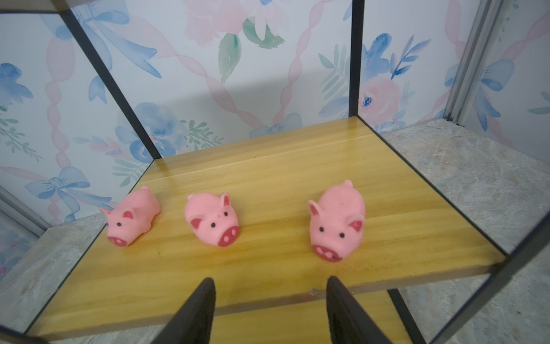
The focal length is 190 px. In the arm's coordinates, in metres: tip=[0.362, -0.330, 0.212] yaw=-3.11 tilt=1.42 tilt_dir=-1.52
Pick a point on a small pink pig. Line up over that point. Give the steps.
Small pink pig: at (337, 224)
Where the gripper would land: (278, 312)
Error right in the image ≈ 0.040 m
Error up in the image ≈ 0.026 m
Image right, in the arm's axes = (cos(yaw), sin(yaw)) = (cos(-3.11), sin(-3.11)) = (-1.000, -0.032)
Image up, in the arm's axes = (-sin(yaw), cos(yaw)) = (0.032, -1.000)
Move = error right × image right + error up × image up = 0.040 × (-1.000, -0.032) + 0.026 × (0.032, -1.000) = (-0.039, -0.027) m
Target = tip + move = (0.362, -0.330) + (-0.039, -0.027) = (0.323, -0.357) m
Length of the move = √((-0.039)² + (-0.027)²) = 0.047 m
Lined up already (within 0.02 m)? 0.047 ≥ 0.02, so no
